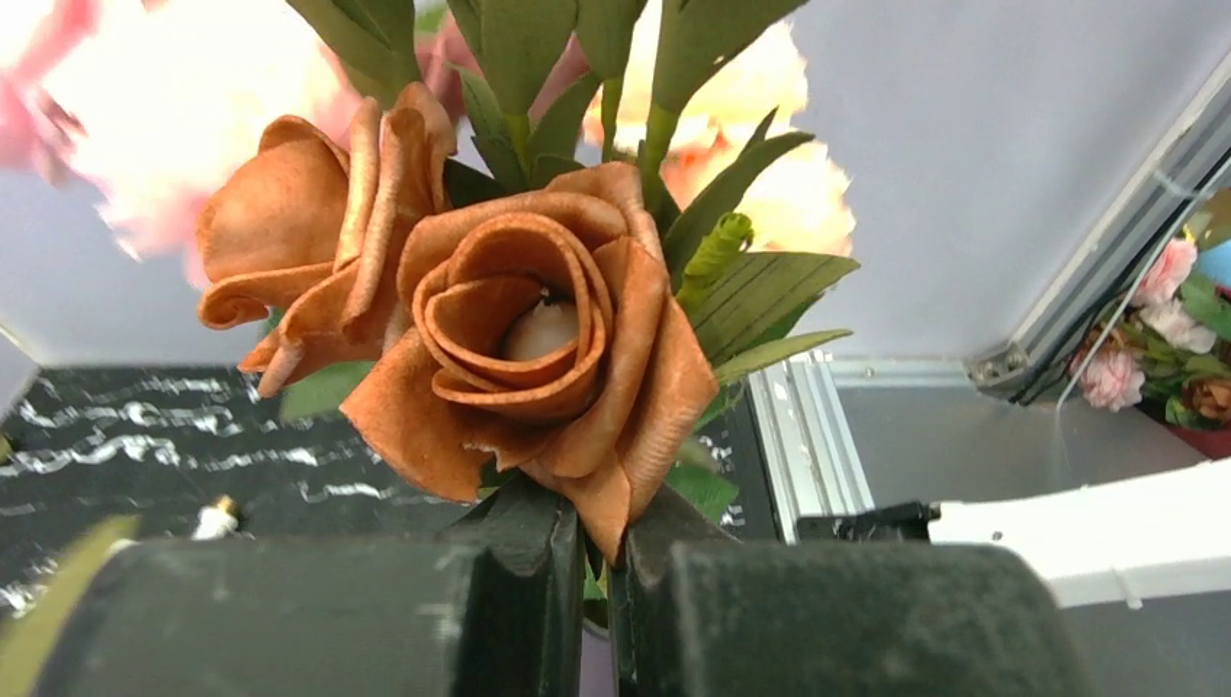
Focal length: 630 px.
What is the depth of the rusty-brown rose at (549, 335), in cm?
7.9
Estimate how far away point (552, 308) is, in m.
0.083
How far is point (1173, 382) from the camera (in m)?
0.599
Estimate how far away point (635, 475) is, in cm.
8.0
